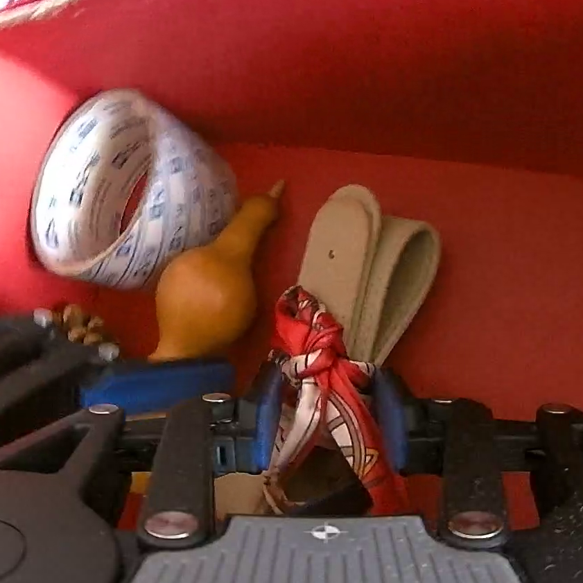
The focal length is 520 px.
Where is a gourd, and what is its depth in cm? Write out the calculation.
Pixel: (207, 290)
Opposite edges: (172, 260), (252, 279)
Apparent size = sqrt((252 - 172)^2 + (279 - 260)^2) = 82 px
Physical size ≈ 3.0 cm
Distance from the camera = focal length * physical size / apparent size = 520 * 3.0 / 82 = 19.0 cm
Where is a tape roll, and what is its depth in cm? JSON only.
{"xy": [118, 141], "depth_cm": 22.0}
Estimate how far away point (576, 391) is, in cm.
16.2
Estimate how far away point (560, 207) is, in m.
0.172
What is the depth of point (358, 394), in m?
0.121
